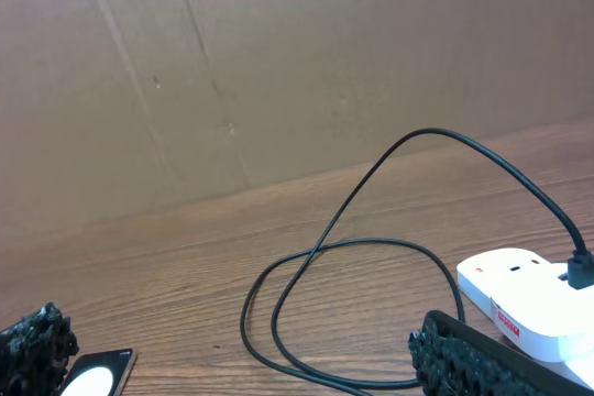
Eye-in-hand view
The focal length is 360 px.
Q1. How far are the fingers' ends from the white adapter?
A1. about 22.0 cm

